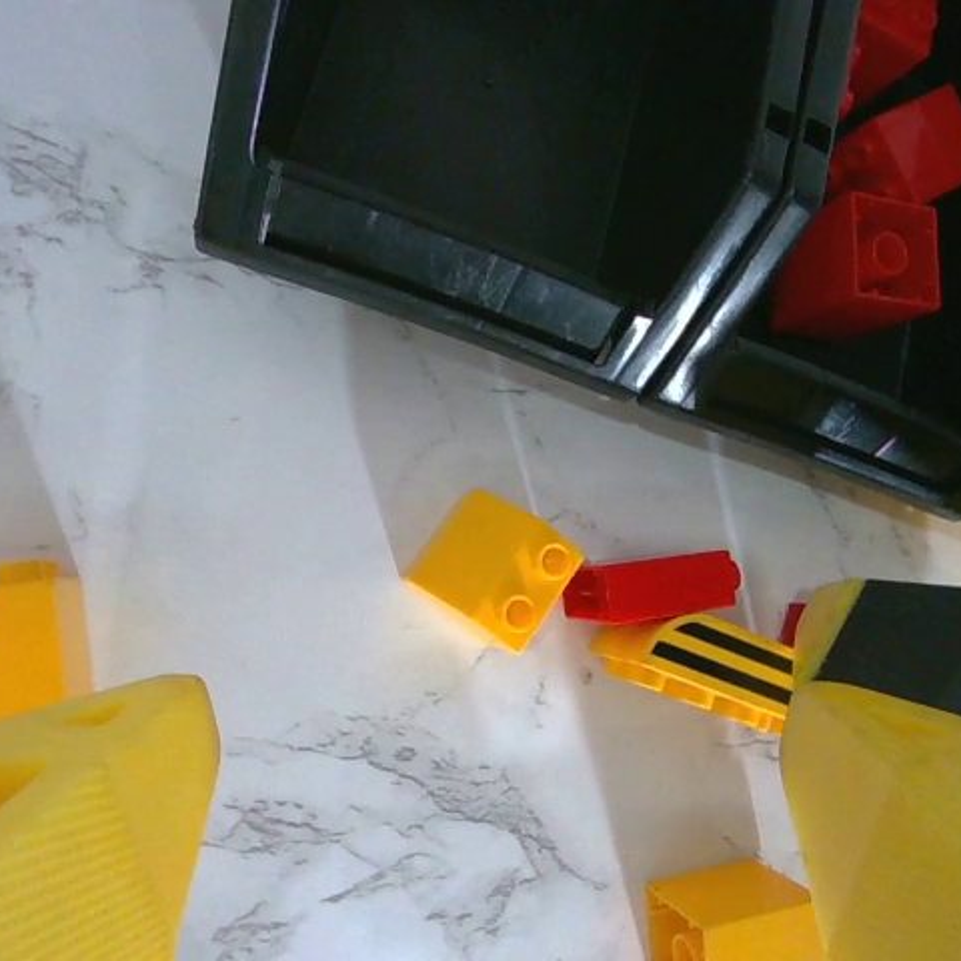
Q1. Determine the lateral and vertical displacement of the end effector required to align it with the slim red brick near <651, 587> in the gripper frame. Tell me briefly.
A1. Shift 3.9 centimeters to the right and 5.5 centimeters down.

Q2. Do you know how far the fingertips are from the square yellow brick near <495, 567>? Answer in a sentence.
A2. Distance from the claw tips to the square yellow brick near <495, 567> is estimated at 10.4 centimeters.

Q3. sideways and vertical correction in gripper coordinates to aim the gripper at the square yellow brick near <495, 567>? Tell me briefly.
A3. It's 0.2 centimeters to the left and 4.5 centimeters down.

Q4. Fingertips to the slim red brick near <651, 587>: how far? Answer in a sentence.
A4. The distance from the fingertips to the slim red brick near <651, 587> is 11.9 centimeters.

